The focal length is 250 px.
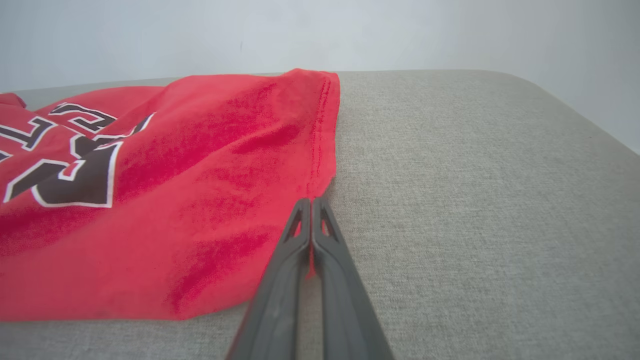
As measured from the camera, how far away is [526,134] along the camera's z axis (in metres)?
0.218

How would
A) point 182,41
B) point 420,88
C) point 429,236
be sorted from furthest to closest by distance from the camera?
1. point 182,41
2. point 420,88
3. point 429,236

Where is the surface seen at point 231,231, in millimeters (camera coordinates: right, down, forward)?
(-48, 18, 131)

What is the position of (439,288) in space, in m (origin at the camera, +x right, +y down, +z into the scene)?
(0.060, 0.046, 0.124)

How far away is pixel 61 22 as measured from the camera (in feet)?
1.381

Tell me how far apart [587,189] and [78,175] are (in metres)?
0.337

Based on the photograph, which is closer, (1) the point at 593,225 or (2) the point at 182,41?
(1) the point at 593,225

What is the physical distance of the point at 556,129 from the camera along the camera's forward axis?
0.230m

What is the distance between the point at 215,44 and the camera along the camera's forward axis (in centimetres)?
45.9

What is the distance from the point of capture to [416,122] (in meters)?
0.225

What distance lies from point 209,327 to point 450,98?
302 millimetres

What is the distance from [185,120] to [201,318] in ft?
0.398

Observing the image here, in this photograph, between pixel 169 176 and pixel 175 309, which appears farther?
pixel 169 176

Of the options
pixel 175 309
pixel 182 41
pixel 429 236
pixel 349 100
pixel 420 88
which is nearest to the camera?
pixel 175 309

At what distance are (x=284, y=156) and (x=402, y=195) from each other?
8.4 cm

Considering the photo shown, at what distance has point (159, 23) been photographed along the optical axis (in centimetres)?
43.2

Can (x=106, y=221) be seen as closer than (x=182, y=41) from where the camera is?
Yes

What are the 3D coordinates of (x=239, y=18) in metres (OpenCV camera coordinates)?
(-0.147, -0.322, 0.431)

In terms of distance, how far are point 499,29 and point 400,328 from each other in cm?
57.7

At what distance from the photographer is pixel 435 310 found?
0.117 meters

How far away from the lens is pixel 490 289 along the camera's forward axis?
0.403 ft

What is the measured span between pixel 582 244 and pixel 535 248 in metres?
0.032

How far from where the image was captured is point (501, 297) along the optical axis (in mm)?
120
